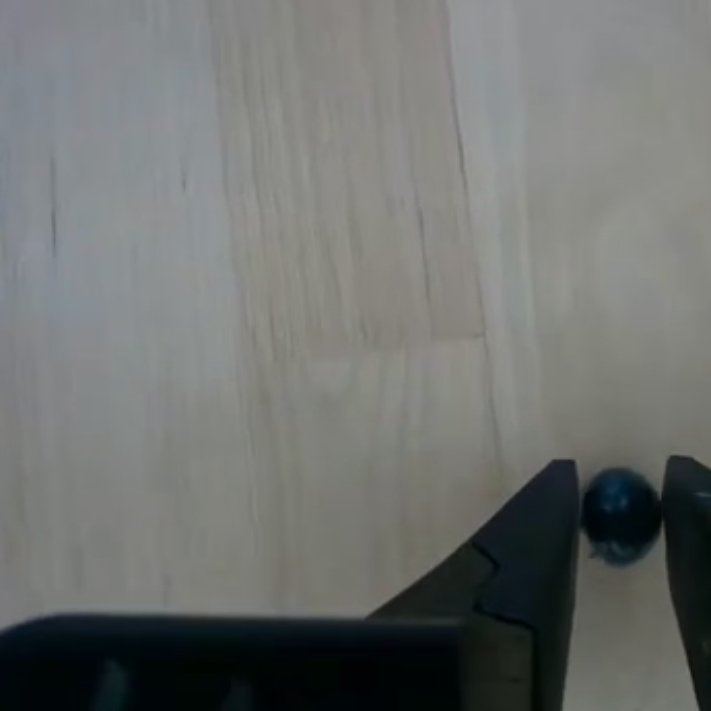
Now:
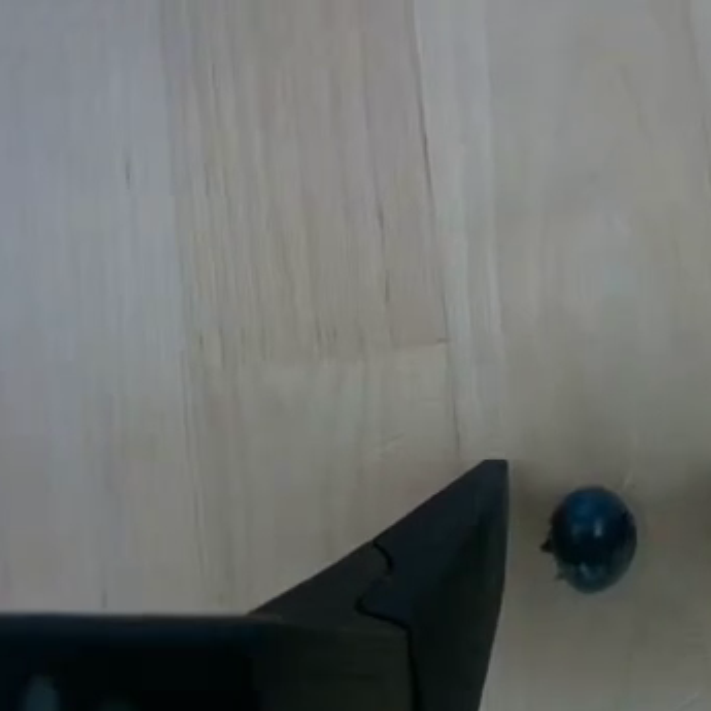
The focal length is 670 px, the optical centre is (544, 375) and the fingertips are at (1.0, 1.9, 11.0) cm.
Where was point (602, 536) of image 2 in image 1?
[630, 515]
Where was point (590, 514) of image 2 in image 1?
[617, 493]
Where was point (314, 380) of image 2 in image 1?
[359, 373]
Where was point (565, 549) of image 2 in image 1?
[595, 527]
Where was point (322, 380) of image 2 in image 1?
[366, 373]
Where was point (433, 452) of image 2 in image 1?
[472, 443]
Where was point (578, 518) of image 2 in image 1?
[606, 497]
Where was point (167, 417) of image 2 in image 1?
[224, 411]
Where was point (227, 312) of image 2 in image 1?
[277, 308]
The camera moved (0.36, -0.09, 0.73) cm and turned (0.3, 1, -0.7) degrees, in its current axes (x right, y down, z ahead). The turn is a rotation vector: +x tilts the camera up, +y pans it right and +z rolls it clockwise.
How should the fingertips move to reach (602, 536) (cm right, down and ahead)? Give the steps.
Same point in image 1: (630, 515)
Lens distortion: small
With the camera's turn undone = (630, 515) rotated by (-0.3, -1, 0.7) degrees = (616, 519)
Disparity in y = 519 - 536 = -17 px
Pixels from centre = 519 - 375 = 144 px
Depth = (focal length * move down - pixels from centre * move ahead) / disparity = (670 * (-0.09) - 144 * 0.73) / (-17) = (-60.3 - 105.12) / (-17) = -165.42 / (-17) = 9.7 cm
Right of the camera = (x - centre x) * depth / focal length = (602 - 544) * 9.7 / 670 = 0.8 cm
Down from the camera = (y - centre y) * depth / focal length = (536 - 375) * 9.7 / 670 = 2.3 cm
From the fingertips = (right, down, depth) - fingertips = (0.8, 2.3, 9.7) - (1.0, 1.9, 11.0) = (-0.2, 0.4, -1.3) cm
Between the fingers? yes
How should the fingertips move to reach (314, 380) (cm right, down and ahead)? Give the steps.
Same point in image 1: (359, 373)
Lens distortion: small
With the camera's turn undone = (359, 373) rotated by (-0.3, -1, 0.7) degrees = (346, 374)
Disparity in x = 346 - 314 = 32 px
Pixels from centre = 346 - 544 = -198 px
Depth = (focal length * move right - pixels from centre * move ahead) / disparity = (670 * 0.36 - (-198) * 0.73) / 32 = (241.2 - (-144.54)) / 32 = 385.74 / 32 = 12.1 cm
Right of the camera = (x - centre x) * depth / focal length = (314 - 544) * 12.1 / 670 = -4.2 cm
Down from the camera = (y - centre y) * depth / focal length = (380 - 375) * 12.1 / 670 = 0.1 cm
From the fingertips = (right, down, depth) - fingertips = (-4.2, 0.1, 12.1) - (1.0, 1.9, 11.0) = (-5.2, -1.8, 1.1) cm
Between the fingers? no
